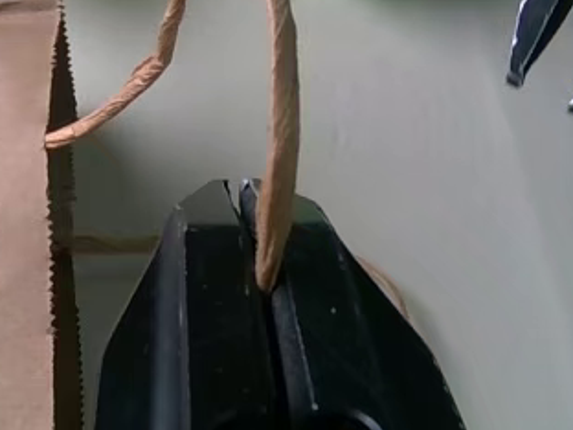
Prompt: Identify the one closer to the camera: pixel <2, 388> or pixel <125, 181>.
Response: pixel <2, 388>

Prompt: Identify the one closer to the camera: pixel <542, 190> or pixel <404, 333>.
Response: pixel <404, 333>

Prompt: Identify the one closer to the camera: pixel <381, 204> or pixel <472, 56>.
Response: pixel <381, 204>

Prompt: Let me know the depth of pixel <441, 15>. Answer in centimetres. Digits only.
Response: 29.1

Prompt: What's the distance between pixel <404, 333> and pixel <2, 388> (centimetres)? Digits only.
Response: 6.7

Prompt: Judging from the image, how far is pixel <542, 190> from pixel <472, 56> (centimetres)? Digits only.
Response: 6.1

